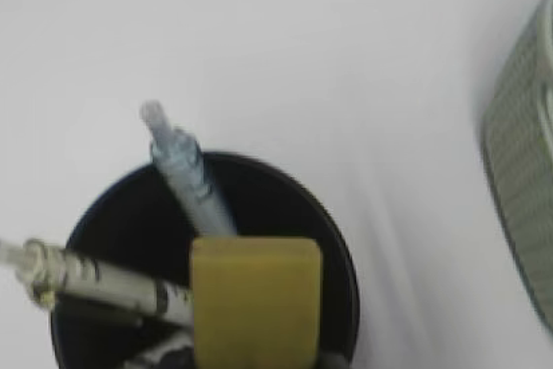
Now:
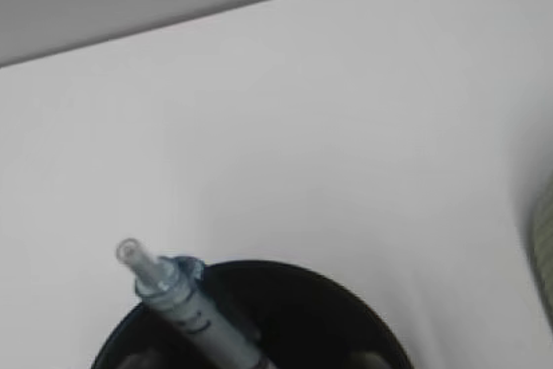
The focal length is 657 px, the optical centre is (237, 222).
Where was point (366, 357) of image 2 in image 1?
on the gripper
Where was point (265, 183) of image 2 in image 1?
[239, 84]
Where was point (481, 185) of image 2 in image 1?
[442, 86]
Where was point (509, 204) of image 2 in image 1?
[468, 104]
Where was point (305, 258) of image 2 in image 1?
[275, 154]
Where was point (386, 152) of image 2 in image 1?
[354, 54]
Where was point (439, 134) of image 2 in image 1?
[406, 37]
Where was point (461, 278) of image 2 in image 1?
[418, 172]
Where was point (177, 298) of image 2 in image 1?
moved
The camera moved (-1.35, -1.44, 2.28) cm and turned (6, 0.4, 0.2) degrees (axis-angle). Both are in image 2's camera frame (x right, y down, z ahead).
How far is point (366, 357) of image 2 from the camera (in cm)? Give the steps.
In image 1: it moves with the camera, so can't triangulate
Estimated depth ≈ 11.5 cm
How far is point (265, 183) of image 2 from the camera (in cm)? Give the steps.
In image 1: (239, 84)
Lens distortion: small
Without the rotation = (239, 84) rotated by (-6, -0.4, -0.2) degrees = (234, 155)
Parallax in x = 234 − 265 = -31 px
Pixels from centre = 234 − 237 = -3 px
Depth = (focal length × move right − pixels from centre × move ahead) / parallax = (657 × (-1.35) − (-3) × 2.28) / (-31) = (-886.95 − (-6.84)) / (-31) = -880.11 / (-31) = 28.4 cm
